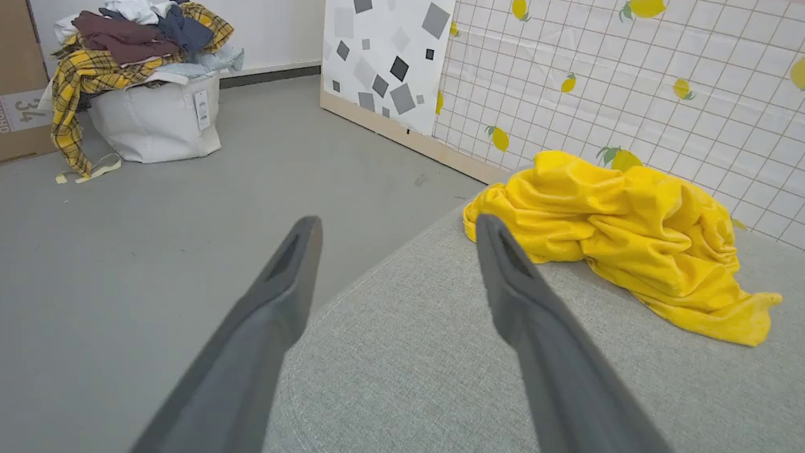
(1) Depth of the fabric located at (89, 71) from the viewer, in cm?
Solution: Close to 89.4 centimeters.
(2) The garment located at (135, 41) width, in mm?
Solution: About 102 millimeters across.
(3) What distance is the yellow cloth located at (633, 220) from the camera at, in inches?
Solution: About 11.9 inches.
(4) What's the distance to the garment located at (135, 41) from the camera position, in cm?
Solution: The camera is 92.0 centimeters from the garment located at (135, 41).
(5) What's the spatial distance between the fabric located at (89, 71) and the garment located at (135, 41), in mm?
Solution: I get 127 millimeters.
